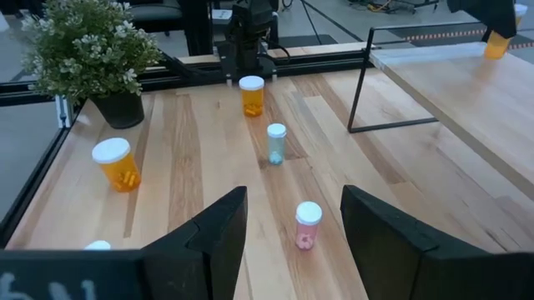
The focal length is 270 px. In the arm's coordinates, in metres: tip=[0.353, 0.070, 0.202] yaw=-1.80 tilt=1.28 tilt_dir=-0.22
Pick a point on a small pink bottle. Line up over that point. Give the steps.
Small pink bottle: at (308, 225)
Where the gripper would land: below the image
Offset right in the image ≈ 0.022 m
Offset up in the image ≈ 0.099 m
Image right, in the arm's axes = (cos(yaw), sin(yaw)) = (cos(-1.80), sin(-1.80)) = (-0.227, -0.974)
Image up, in the arm's axes = (-sin(yaw), cos(yaw)) = (0.974, -0.227)
Move = offset right · image right + offset up · image up = 0.022 · (-0.227, -0.974) + 0.099 · (0.974, -0.227) = (0.091, -0.044) m
Target = tip + move = (0.353, 0.070) + (0.091, -0.044) = (0.444, 0.026) m
Distance to move = √(0.091² + (-0.044)²) = 0.101 m
Lined up already (within 0.02 m)? 0.101 ≥ 0.02, so no
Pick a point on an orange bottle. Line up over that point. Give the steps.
Orange bottle: at (496, 46)
Where the gripper would land: below the image
Offset right in the image ≈ 0.290 m
Offset up in the image ≈ 0.293 m
Image right, in the arm's axes = (cos(yaw), sin(yaw)) = (cos(-1.80), sin(-1.80)) = (-0.227, -0.974)
Image up, in the arm's axes = (-sin(yaw), cos(yaw)) = (0.974, -0.227)
Move = offset right · image right + offset up · image up = 0.290 · (-0.227, -0.974) + 0.293 · (0.974, -0.227) = (0.220, -0.349) m
Target = tip + move = (0.353, 0.070) + (0.220, -0.349) = (0.573, -0.279) m
Distance to move = √(0.220² + (-0.349)²) = 0.413 m
Lined up already (within 0.02 m)? 0.413 ≥ 0.02, so no
